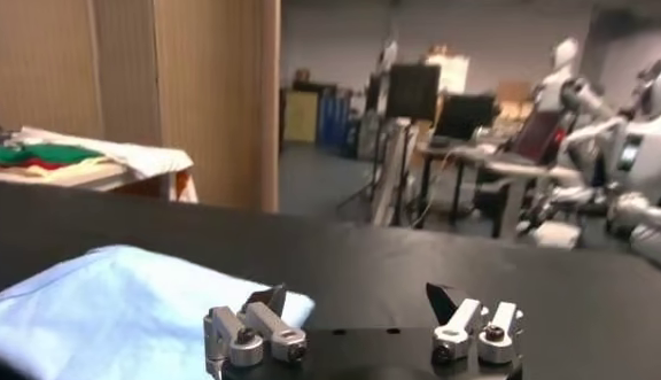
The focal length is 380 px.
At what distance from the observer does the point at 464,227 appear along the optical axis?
11.003 feet

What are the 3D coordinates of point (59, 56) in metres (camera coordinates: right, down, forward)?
(-1.442, -0.706, 2.054)

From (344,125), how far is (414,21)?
2.110m

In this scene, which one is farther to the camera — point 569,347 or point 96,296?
point 569,347

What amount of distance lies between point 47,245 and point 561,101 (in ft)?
9.328

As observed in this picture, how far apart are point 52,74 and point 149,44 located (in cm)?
66.8

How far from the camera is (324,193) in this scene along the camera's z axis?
413.0cm

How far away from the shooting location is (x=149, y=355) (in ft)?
0.926

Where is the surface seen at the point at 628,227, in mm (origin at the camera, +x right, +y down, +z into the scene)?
(1285, 163, 1576)

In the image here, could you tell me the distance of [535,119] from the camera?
178.7 cm

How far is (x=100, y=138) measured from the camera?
7.306ft

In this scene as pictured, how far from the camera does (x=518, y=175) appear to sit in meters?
1.510

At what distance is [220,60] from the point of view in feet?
6.355

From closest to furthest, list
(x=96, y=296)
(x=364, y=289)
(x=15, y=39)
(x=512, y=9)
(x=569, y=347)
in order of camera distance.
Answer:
1. (x=96, y=296)
2. (x=569, y=347)
3. (x=364, y=289)
4. (x=15, y=39)
5. (x=512, y=9)

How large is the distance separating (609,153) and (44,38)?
9.383 ft

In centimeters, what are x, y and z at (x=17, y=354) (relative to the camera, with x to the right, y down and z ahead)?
(-22.0, 11.6, 26.6)

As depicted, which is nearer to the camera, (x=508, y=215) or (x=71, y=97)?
(x=508, y=215)

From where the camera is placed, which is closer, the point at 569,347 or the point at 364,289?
the point at 569,347

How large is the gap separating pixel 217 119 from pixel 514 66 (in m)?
5.872

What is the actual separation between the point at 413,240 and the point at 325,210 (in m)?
2.964

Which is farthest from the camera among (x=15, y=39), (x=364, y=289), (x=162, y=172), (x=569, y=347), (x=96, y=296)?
(x=15, y=39)

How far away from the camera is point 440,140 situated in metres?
2.698

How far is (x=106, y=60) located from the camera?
2088mm
